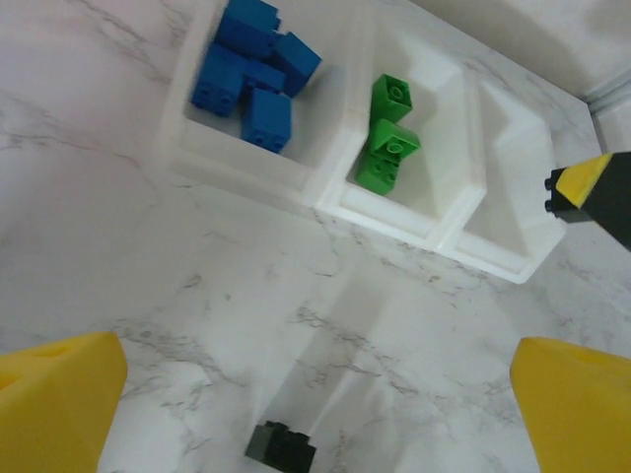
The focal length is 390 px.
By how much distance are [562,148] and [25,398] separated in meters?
0.701

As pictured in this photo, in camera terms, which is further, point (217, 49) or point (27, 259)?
point (217, 49)

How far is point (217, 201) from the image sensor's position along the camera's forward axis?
0.959 ft

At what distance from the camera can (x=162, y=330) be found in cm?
24.5

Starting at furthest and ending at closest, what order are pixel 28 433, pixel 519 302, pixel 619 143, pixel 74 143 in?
pixel 619 143, pixel 519 302, pixel 74 143, pixel 28 433

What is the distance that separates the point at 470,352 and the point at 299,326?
180 mm

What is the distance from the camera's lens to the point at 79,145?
258 millimetres

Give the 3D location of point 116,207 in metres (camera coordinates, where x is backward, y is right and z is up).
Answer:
(-0.257, -0.132, 0.018)

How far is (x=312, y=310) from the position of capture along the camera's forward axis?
0.982ft

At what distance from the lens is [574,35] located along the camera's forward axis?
1.952ft

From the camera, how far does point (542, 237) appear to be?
37.7 cm

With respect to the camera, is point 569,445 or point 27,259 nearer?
point 569,445

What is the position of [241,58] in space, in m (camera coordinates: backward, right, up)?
(-0.303, -0.058, 0.139)

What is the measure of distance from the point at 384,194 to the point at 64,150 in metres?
0.255

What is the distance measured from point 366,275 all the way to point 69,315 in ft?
0.718

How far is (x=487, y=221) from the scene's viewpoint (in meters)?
0.437

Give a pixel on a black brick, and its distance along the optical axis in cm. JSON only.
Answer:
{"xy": [281, 448], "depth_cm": 22.5}

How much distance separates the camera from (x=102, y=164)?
26.1 cm
